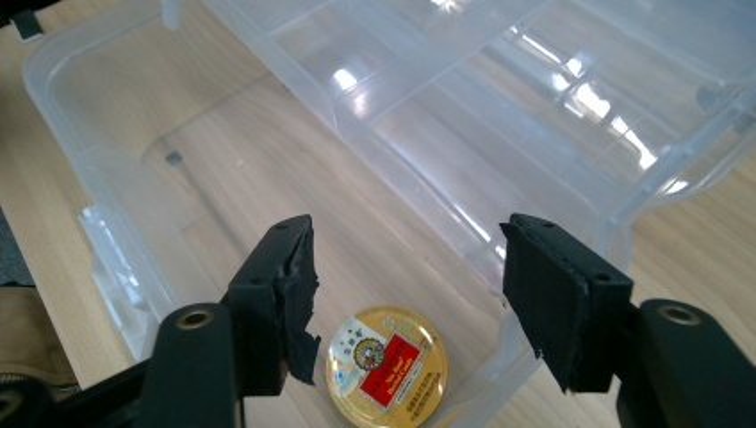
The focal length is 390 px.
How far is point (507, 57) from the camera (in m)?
0.359
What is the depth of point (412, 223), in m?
0.286
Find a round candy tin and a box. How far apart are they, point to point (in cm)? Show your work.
Round candy tin: pixel (387, 368), depth ≈ 21.8 cm
Box: pixel (557, 111), depth ≈ 32.9 cm
Difference across the image ≈ 22.8 cm
Depth difference = 32.9 − 21.8 = 11.1 cm
Total distance = √(difference across the image² + depth difference²) = √(22.8² + 11.1²) = 25.4 cm
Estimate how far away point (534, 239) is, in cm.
8.5
